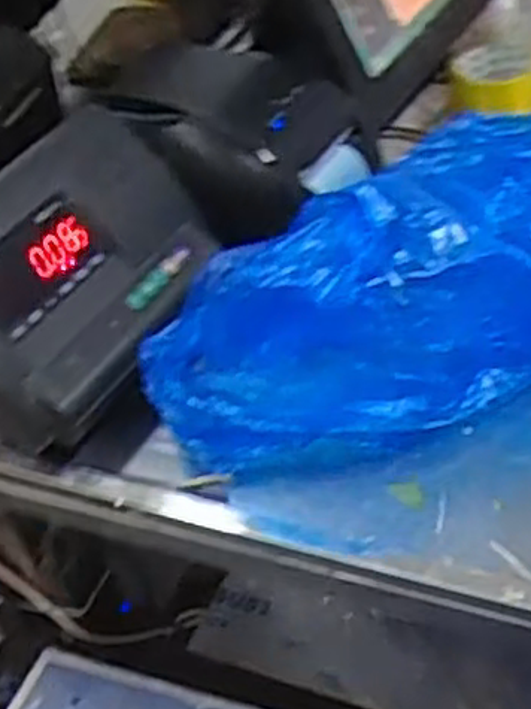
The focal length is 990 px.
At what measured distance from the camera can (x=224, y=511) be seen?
678 mm

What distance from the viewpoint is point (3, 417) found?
2.382 ft

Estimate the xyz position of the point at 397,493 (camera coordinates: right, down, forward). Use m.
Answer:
(0.092, 0.097, 0.684)

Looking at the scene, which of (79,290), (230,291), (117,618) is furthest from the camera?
(117,618)

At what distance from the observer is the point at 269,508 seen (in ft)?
2.245

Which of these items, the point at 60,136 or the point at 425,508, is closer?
the point at 425,508

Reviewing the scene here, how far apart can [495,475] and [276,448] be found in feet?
0.539

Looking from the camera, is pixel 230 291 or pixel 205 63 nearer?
pixel 230 291

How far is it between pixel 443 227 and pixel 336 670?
734 millimetres

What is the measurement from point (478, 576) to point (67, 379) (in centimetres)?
32.5

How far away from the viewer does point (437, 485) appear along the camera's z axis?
696 mm

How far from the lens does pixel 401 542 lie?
646mm

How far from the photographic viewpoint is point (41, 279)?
2.477ft

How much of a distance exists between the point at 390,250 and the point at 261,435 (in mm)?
160

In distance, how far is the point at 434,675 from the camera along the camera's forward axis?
111.8 cm

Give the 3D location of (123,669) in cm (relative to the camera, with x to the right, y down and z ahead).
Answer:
(-12.6, 27.8, 85.5)

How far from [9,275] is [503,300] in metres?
0.357

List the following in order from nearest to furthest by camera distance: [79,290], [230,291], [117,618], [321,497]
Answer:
[230,291], [321,497], [79,290], [117,618]

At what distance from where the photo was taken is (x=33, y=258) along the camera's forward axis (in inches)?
29.85

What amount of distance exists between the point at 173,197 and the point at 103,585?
0.368 m

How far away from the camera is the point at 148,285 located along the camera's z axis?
0.789 metres

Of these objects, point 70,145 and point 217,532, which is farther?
point 70,145

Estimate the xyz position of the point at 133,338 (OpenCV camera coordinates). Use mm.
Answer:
(-102, -12, 771)
